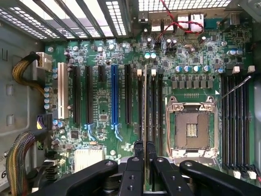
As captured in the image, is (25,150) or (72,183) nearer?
(72,183)

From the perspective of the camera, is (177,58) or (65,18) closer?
(65,18)

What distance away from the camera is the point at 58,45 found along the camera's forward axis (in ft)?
0.846

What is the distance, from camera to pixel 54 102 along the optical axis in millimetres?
257

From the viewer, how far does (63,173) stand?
0.257 meters

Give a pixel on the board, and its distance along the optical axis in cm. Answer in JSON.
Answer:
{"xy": [103, 108], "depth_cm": 25.2}

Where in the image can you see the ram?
(145, 102)

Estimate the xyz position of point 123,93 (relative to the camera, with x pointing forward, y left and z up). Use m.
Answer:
(0.249, 0.011, 0.009)

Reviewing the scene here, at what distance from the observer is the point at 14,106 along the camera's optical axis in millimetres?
207

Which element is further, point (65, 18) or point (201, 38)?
point (201, 38)

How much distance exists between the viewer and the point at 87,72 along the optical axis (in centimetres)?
24.5

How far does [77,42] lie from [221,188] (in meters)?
0.257

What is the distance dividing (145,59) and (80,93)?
0.115 metres

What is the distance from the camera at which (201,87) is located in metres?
0.235

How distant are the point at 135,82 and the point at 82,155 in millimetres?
138

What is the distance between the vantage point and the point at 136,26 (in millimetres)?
241

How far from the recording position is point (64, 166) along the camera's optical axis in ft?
0.844

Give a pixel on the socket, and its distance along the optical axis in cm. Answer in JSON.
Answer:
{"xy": [191, 129], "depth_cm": 24.0}

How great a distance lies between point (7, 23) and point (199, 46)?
260 millimetres

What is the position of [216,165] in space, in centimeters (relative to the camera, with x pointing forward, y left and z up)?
(23.5, -12.7, -9.8)
